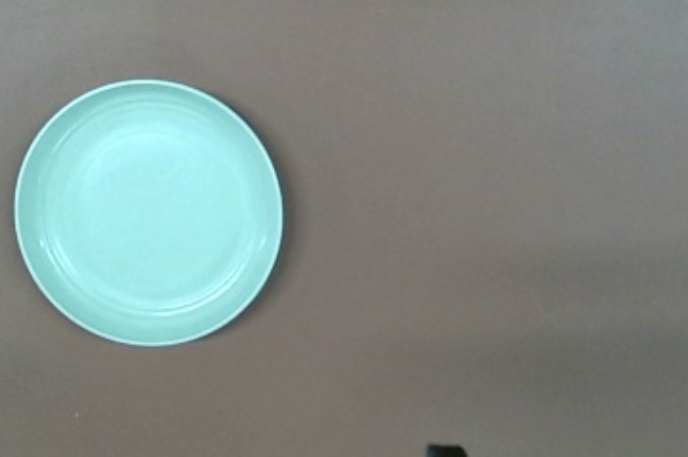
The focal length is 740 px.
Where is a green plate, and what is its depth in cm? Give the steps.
Position in the image: (147, 200)
Edge pixels: (16, 213), (281, 213)
Size in pixels = 281 - 16 = 265 px
Actual size ≈ 19.8 cm
Distance from the camera = focal length * actual size / size in pixels = 740 * 19.8 / 265 = 55.3 cm
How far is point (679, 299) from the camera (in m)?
0.564
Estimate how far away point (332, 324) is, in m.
0.576
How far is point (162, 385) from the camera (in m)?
0.587
